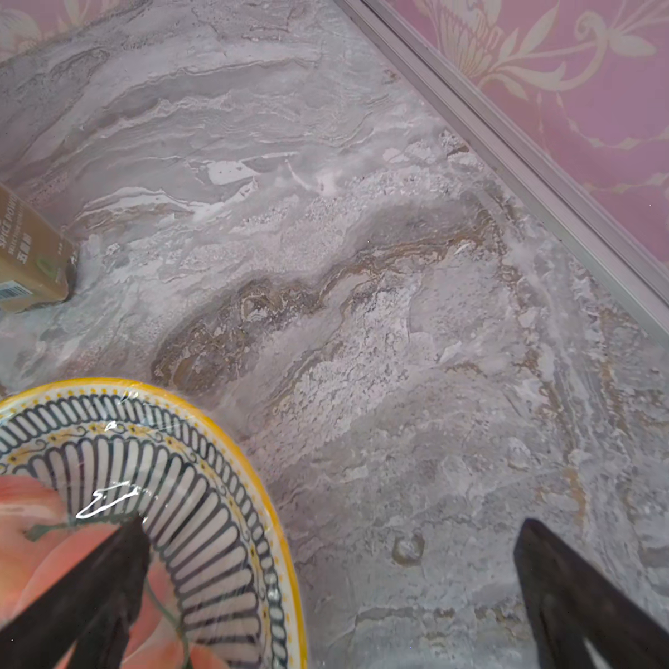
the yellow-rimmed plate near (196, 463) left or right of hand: left
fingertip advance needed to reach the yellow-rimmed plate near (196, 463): 0.066 metres
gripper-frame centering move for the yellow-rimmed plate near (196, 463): left 0.061 metres, down 0.041 metres
